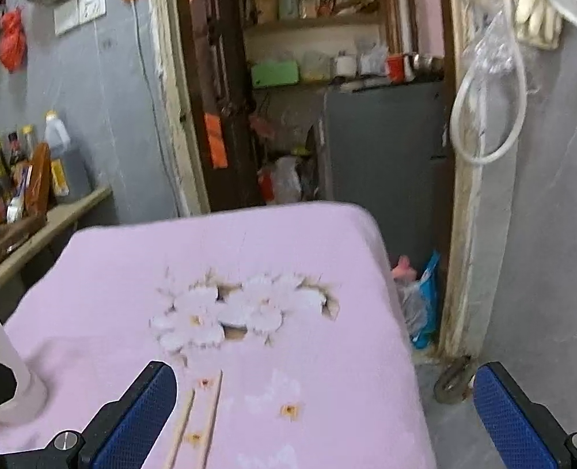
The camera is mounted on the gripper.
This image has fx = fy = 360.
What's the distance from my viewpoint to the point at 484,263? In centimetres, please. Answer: 88.0
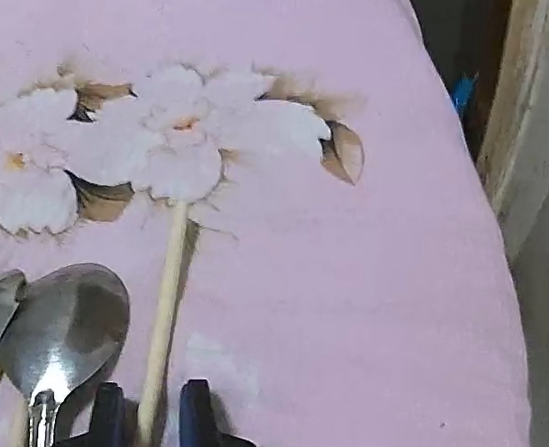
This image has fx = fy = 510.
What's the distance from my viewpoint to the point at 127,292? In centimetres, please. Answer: 14.4
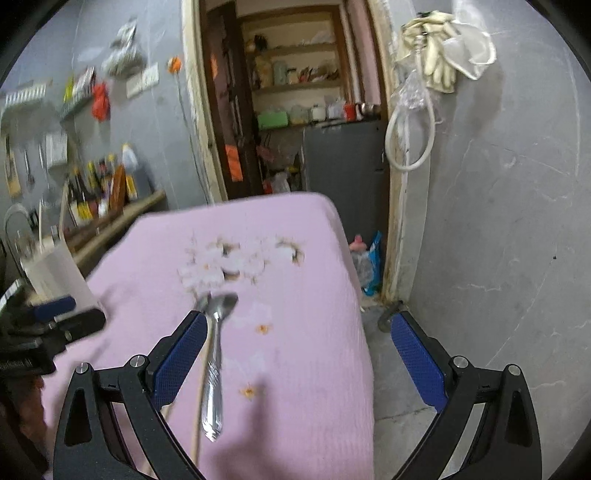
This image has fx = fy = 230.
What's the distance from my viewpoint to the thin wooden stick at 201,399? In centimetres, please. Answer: 13.6
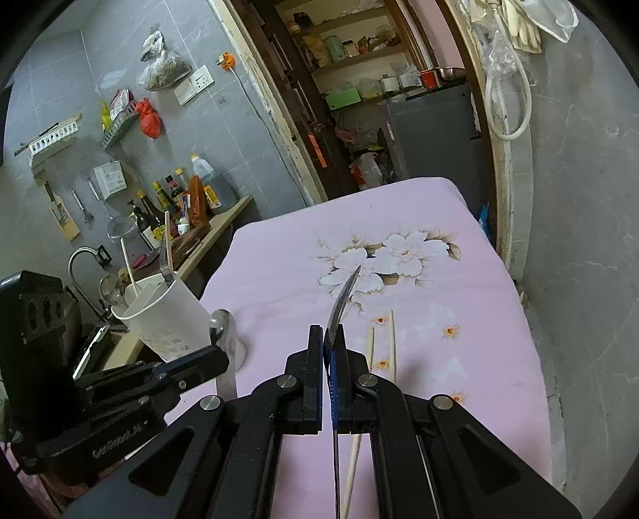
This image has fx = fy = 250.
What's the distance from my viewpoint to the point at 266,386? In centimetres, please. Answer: 7.7
